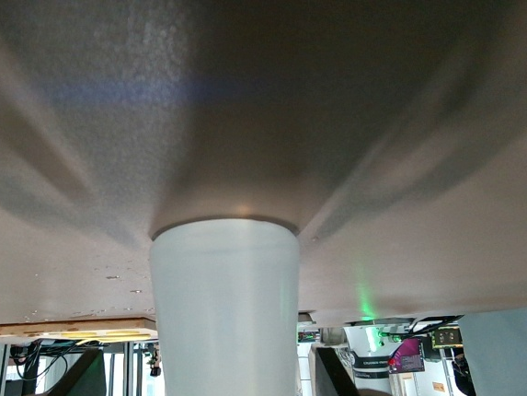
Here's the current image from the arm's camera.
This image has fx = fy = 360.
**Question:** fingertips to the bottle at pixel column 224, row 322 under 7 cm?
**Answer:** Yes

